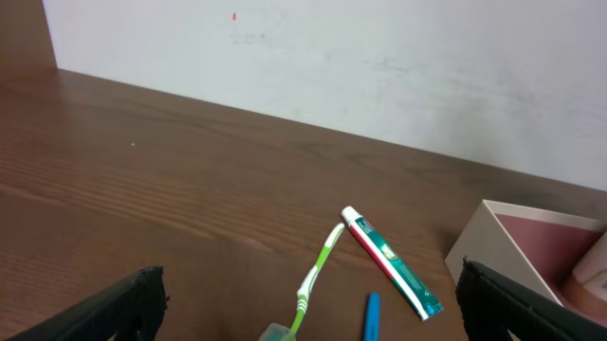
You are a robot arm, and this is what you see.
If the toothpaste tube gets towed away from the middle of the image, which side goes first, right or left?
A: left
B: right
B
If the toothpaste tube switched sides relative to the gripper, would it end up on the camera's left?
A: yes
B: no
A
